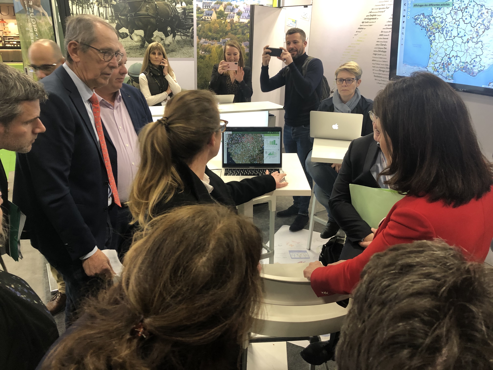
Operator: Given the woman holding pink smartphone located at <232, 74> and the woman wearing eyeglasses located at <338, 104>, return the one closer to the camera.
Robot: woman wearing eyeglasses
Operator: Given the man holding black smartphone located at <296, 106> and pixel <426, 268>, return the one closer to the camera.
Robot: pixel <426, 268>
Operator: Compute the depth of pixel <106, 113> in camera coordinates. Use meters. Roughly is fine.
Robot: 2.10
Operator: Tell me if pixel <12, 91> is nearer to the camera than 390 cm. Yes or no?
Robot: Yes.
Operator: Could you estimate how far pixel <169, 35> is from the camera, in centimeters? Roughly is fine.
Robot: 494
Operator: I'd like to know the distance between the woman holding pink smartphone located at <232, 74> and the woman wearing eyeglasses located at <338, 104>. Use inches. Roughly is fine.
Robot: 53
